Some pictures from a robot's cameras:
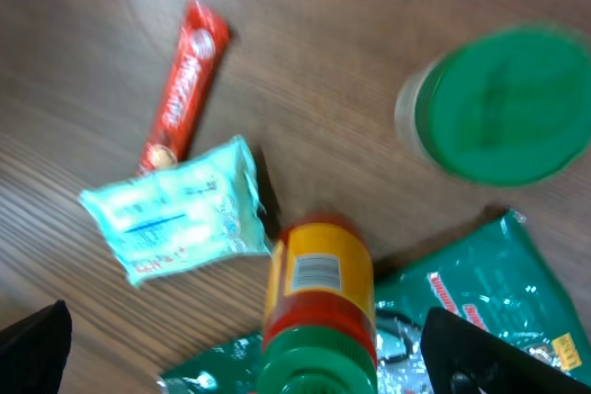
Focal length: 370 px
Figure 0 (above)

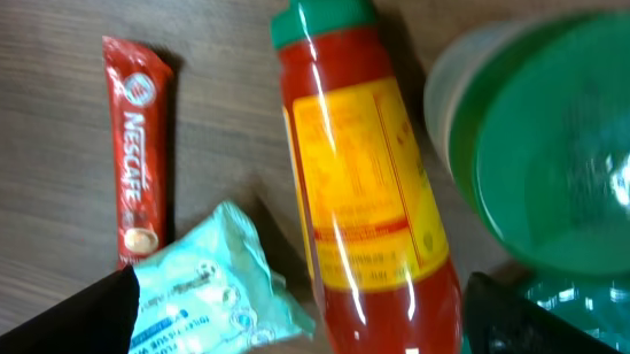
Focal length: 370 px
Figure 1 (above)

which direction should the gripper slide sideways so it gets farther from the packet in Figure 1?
right
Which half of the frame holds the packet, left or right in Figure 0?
left
